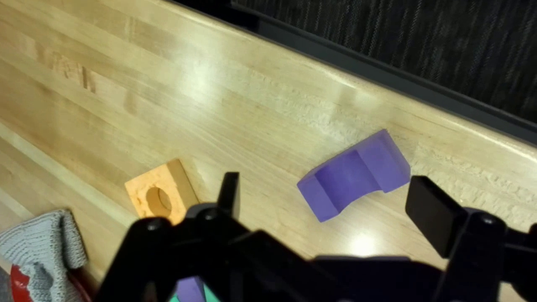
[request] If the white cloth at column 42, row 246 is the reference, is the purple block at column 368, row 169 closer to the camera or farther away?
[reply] Closer.
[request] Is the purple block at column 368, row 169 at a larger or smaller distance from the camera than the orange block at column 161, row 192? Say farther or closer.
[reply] Closer.
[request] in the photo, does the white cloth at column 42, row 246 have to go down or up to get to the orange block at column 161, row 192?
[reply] Up.
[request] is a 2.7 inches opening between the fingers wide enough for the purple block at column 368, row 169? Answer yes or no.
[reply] Yes.
